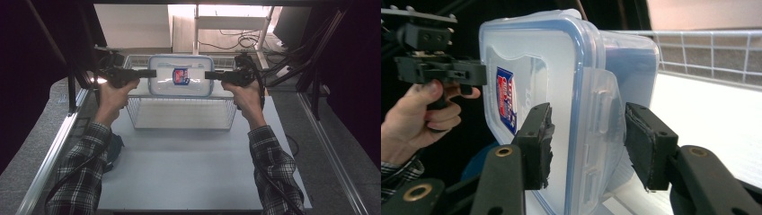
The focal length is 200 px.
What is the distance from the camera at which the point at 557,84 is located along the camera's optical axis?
0.10 meters

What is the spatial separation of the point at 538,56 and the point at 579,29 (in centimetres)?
4.9

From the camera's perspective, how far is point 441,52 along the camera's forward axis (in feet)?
0.89

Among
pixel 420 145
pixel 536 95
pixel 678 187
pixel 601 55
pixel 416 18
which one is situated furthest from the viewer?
pixel 420 145

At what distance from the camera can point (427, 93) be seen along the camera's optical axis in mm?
236

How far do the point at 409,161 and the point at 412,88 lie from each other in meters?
0.13

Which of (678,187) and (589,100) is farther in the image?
(589,100)

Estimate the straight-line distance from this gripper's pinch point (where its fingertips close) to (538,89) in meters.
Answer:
0.05

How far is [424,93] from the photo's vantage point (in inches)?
9.31

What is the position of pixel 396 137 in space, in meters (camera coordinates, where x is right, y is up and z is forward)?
(-0.238, -0.040, 0.265)

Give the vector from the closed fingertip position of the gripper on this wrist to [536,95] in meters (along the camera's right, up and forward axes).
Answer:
(-0.035, 0.018, 0.034)

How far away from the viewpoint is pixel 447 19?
0.26m

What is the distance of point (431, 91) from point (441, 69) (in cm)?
3.4

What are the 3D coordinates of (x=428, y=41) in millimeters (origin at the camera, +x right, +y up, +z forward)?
(-182, 85, 247)

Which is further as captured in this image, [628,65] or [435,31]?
[435,31]

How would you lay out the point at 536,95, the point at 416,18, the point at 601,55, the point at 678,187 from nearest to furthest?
the point at 678,187 < the point at 601,55 < the point at 536,95 < the point at 416,18

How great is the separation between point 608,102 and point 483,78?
0.608 ft

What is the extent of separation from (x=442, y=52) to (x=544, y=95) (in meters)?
0.23

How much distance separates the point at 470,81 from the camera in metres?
0.23

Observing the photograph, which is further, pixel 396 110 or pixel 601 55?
pixel 396 110

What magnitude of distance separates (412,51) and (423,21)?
0.133 feet

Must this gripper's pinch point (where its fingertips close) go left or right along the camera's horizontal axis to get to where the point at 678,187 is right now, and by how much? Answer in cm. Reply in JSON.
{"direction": "right", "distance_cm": 2.8}

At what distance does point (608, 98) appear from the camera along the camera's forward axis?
9.3 centimetres

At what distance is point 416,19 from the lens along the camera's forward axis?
239 millimetres

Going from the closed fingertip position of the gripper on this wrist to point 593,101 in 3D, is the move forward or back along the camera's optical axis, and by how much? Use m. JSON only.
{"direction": "back", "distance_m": 0.024}

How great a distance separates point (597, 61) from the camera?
85mm

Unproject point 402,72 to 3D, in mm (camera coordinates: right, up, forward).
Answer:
(-204, 44, 234)
